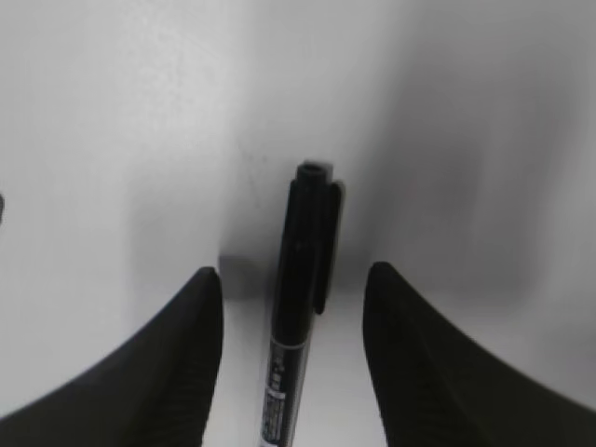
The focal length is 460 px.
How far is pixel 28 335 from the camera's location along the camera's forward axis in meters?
0.132

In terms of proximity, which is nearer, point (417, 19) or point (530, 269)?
point (417, 19)

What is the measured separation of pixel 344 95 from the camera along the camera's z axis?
10.5 centimetres

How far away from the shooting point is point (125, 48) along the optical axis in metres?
0.102

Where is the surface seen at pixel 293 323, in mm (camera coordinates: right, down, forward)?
(-2, 31, 120)

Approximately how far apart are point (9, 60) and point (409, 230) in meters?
0.102

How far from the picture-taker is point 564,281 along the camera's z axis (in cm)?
12.4

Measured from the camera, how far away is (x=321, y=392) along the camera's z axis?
0.459 ft

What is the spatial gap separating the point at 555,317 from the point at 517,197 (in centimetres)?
4.0

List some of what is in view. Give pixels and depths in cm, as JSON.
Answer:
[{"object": "printed grey barrel", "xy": [283, 381], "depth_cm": 12.7}]

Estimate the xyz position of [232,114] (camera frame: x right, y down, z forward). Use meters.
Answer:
(-0.016, -0.022, 0.107)

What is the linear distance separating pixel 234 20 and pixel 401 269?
0.245ft

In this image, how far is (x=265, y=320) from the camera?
0.130 metres

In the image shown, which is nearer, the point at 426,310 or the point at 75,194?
the point at 426,310

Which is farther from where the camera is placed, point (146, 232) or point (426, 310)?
point (146, 232)

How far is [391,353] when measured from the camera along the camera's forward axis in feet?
0.313

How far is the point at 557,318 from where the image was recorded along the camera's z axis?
0.129 metres

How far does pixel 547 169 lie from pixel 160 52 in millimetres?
95
